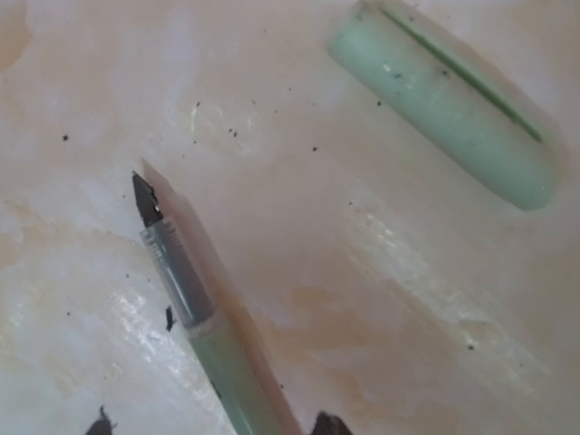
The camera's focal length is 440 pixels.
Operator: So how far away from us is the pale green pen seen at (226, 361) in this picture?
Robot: 0.11m
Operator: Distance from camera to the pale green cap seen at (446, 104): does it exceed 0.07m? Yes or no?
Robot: yes
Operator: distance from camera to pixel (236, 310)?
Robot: 0.12m
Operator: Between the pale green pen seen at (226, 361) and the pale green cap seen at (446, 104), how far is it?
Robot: 0.08m
